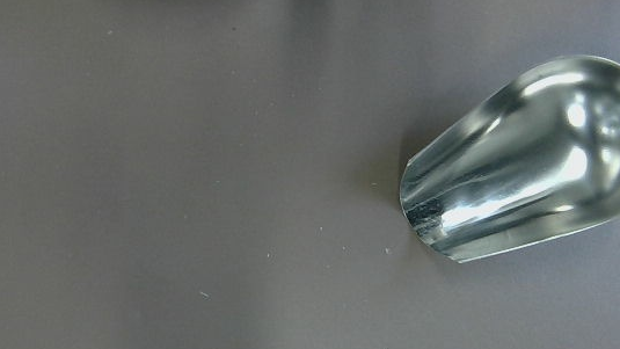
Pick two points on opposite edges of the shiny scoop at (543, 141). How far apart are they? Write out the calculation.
Physical size: about 9.8 cm
Edges: (523, 74), (572, 232)
Apparent size = sqrt((572 - 523)^2 + (232 - 74)^2) = 165 px
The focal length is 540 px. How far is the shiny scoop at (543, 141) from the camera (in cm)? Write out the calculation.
Distance = focal length * physical size / apparent size = 540 * 9.8 / 165 = 32.1 cm
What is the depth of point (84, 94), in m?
0.34
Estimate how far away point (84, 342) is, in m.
0.34
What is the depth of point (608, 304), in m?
0.34
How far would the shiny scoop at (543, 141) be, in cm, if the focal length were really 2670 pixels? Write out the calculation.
Distance = focal length * physical size / apparent size = 2670 * 9.8 / 165 = 158.6 cm
